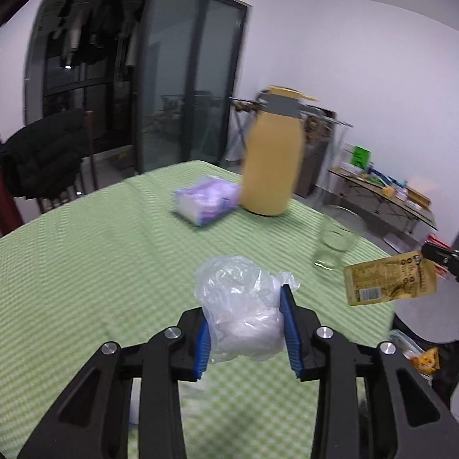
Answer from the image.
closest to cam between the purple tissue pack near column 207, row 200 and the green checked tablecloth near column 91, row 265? The green checked tablecloth is the nearer one.
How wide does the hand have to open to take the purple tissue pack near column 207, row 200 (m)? Around 0.096 metres across.
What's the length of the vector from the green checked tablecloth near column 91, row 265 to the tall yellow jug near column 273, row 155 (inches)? It comes to 17.0 inches.
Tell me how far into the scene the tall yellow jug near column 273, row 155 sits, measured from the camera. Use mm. About 449 millimetres from the camera.
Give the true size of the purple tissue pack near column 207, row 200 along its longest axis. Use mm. around 158 millimetres
